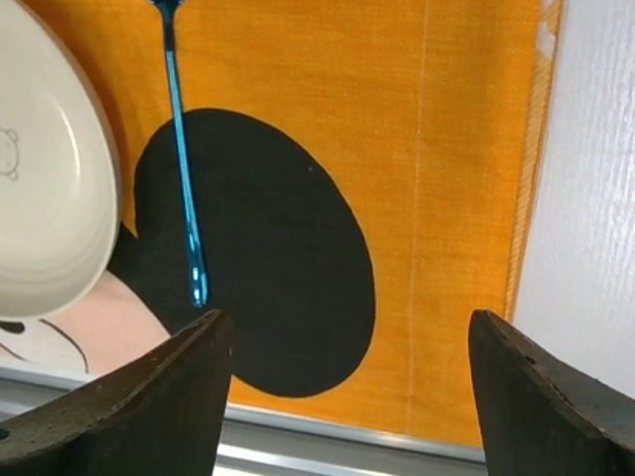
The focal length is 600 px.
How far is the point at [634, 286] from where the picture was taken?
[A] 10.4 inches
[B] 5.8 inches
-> A
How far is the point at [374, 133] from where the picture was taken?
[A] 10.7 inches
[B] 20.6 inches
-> A
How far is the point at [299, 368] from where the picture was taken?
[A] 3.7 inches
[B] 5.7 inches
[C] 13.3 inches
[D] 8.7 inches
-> C
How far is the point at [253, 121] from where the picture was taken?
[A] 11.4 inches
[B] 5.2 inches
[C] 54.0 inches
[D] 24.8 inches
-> A
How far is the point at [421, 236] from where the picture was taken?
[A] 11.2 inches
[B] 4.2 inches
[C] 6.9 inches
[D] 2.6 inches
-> A
